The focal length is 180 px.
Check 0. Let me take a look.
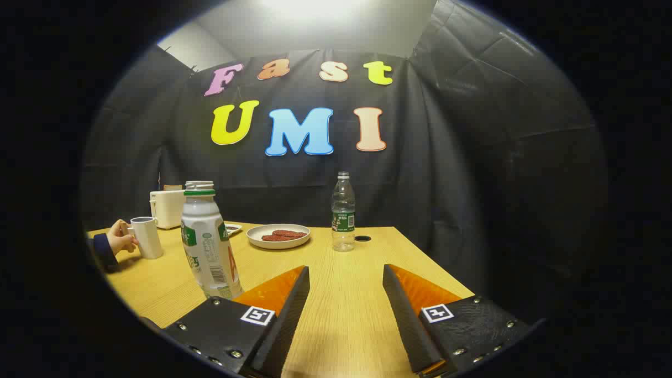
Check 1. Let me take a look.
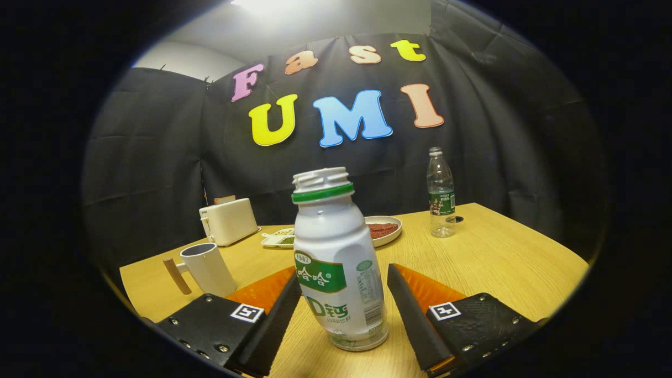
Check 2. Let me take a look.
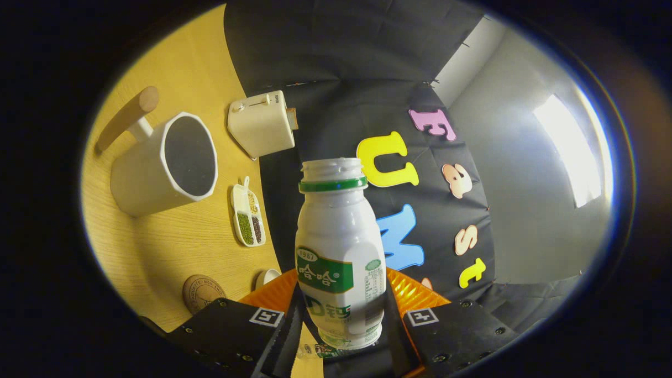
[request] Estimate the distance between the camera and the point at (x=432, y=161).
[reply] 104.1 cm
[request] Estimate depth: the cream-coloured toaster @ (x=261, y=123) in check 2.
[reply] 46.3 cm
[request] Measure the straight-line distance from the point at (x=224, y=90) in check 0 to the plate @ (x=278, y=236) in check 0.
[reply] 130.3 cm
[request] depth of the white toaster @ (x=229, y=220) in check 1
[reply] 62.6 cm
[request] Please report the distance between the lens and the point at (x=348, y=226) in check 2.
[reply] 8.8 cm
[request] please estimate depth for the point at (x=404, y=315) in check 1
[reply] 8.2 cm
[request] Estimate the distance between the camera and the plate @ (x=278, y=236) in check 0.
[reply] 48.3 cm
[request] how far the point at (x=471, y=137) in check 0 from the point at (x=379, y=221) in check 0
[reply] 70.0 cm
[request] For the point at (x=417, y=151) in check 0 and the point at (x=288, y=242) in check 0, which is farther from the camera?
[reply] the point at (x=417, y=151) in check 0
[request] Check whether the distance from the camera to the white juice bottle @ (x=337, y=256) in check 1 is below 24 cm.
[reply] yes
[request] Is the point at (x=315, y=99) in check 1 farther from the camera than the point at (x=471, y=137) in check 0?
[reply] yes
